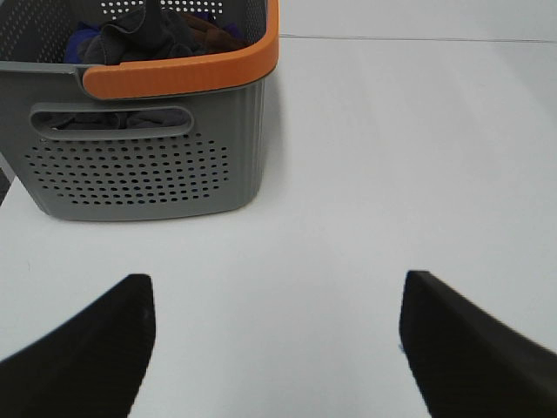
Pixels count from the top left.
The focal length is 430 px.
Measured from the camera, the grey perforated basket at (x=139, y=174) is thirty-nine centimetres away.
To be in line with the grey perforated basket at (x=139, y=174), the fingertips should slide twelve centimetres left.
